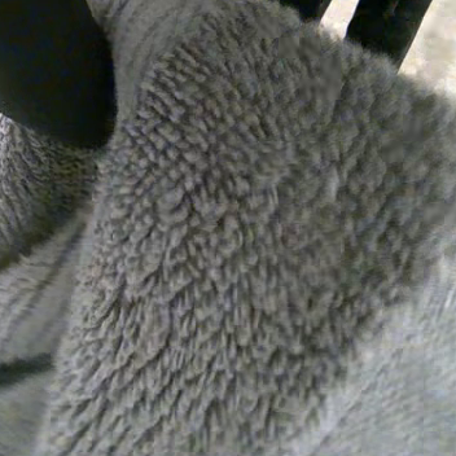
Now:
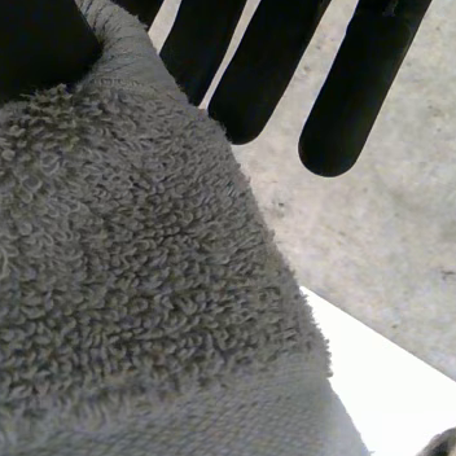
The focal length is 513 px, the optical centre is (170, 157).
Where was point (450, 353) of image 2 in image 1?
out of view
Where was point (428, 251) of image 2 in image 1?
out of view
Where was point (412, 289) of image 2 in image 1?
out of view
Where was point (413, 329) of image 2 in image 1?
out of view
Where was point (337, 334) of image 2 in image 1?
out of view
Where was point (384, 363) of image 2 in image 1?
out of view
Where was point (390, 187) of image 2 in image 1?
out of view
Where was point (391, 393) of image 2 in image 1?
out of view
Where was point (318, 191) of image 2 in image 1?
out of view
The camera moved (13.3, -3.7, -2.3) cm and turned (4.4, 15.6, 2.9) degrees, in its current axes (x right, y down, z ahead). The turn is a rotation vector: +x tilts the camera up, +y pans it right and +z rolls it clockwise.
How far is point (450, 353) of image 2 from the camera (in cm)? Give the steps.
Match in image 1: out of view, so can't triangulate
Estimated depth ≈ 57.9 cm
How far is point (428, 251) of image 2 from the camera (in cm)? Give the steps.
Match in image 1: out of view, so can't triangulate
Estimated depth ≈ 57.4 cm
